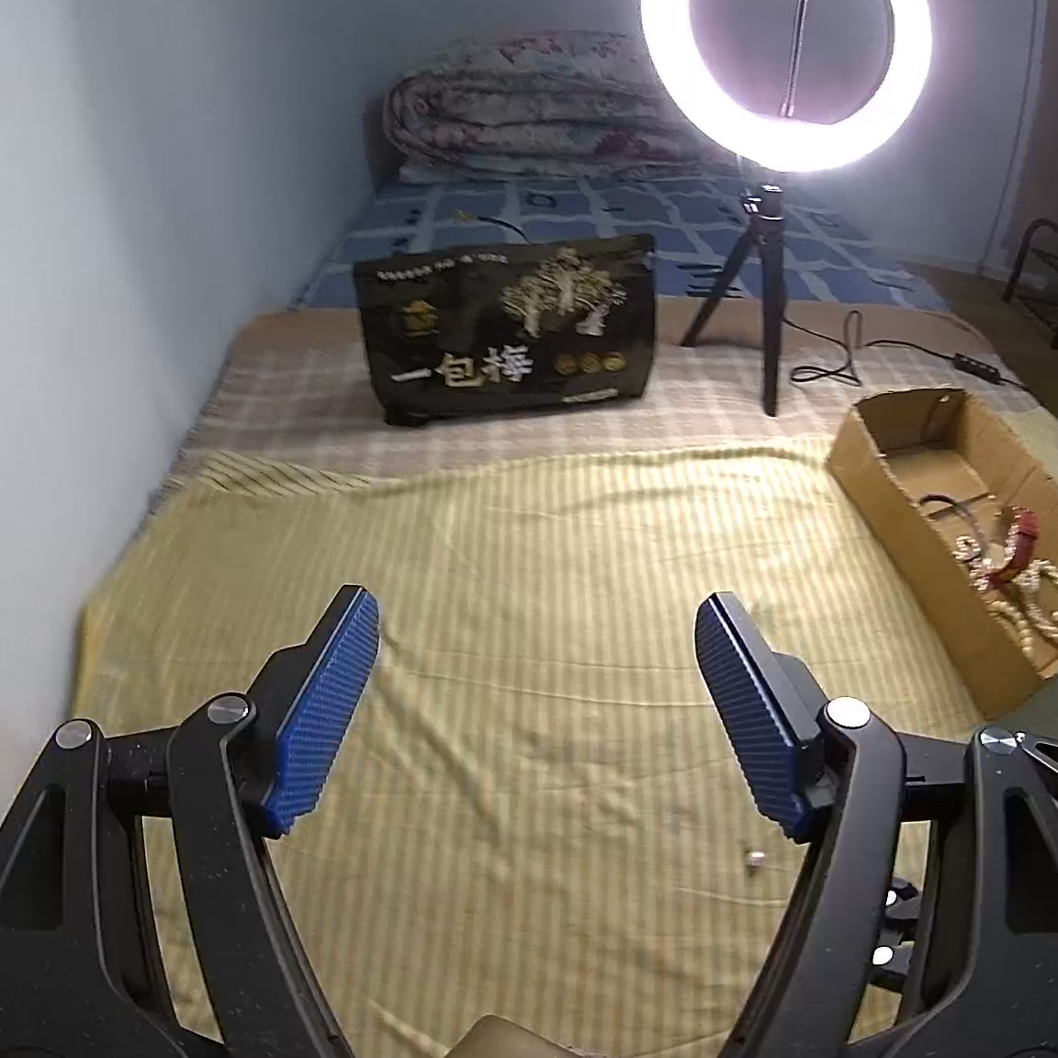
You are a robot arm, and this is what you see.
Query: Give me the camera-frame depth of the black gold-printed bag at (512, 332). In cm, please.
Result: 44.3 centimeters.
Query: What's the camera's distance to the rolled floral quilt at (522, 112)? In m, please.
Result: 0.997 meters.
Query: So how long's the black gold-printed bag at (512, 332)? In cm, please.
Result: 23.6 centimeters.
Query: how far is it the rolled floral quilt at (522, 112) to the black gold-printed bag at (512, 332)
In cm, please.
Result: 80.8 centimeters.
